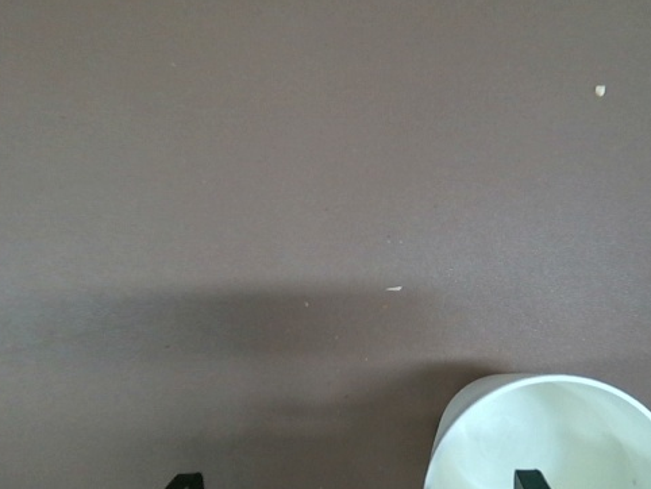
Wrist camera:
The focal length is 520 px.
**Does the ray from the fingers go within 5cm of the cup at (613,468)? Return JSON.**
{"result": false}

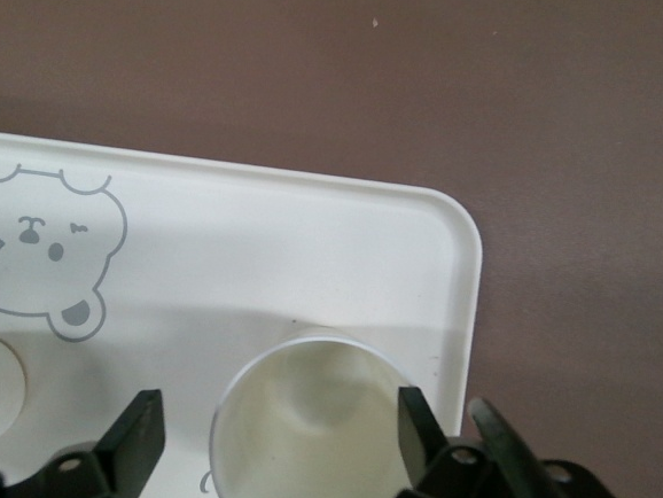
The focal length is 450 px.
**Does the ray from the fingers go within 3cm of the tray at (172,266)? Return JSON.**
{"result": false}

